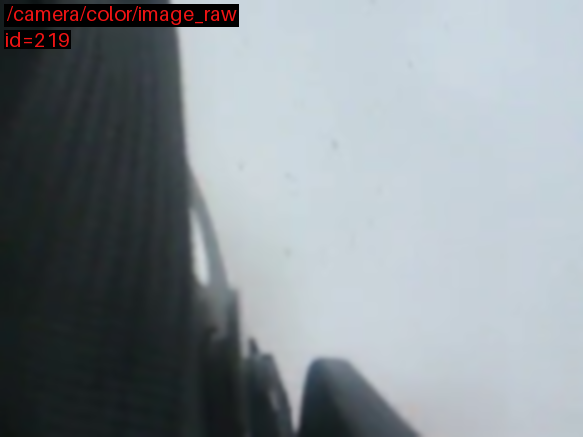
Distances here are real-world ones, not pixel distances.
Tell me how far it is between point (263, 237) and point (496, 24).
about 7.3 inches
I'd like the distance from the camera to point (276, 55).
about 20.1 inches
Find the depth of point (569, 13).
about 21.4 inches
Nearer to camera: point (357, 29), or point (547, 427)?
point (357, 29)
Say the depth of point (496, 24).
about 21.1 inches
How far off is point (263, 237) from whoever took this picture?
about 21.2 inches
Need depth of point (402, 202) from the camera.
about 21.9 inches
